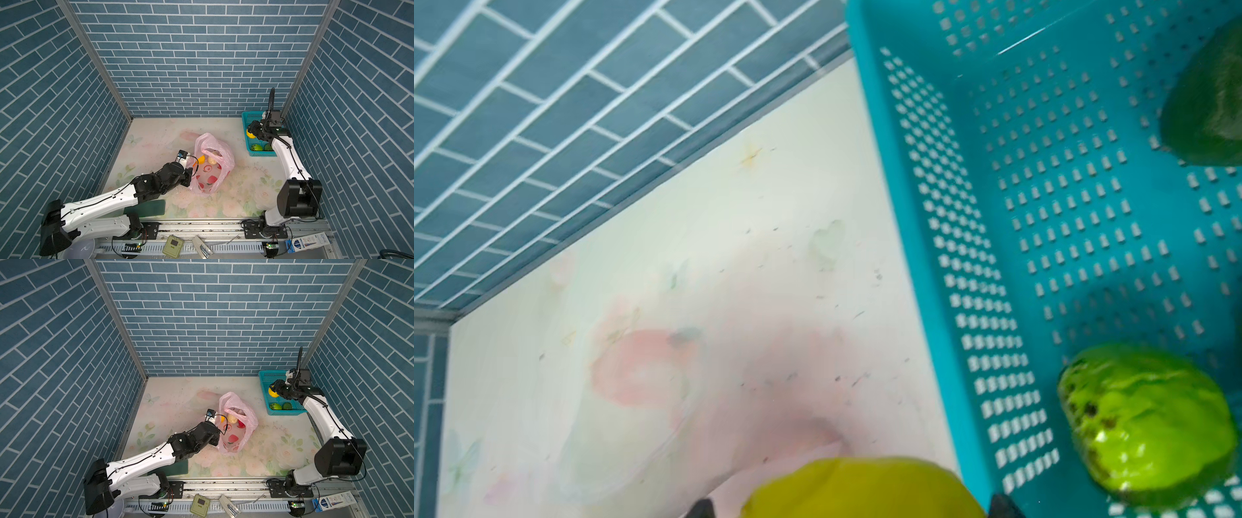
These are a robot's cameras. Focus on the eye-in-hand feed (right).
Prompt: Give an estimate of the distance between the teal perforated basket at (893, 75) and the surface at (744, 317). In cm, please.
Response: 24.6 centimeters

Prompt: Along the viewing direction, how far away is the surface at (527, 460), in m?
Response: 0.573 meters

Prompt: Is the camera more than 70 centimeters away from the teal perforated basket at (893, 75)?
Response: no

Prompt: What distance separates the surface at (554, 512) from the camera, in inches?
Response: 20.7 inches

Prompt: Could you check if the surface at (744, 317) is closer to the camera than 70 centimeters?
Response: yes

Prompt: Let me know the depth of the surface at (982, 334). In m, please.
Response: 0.245 meters

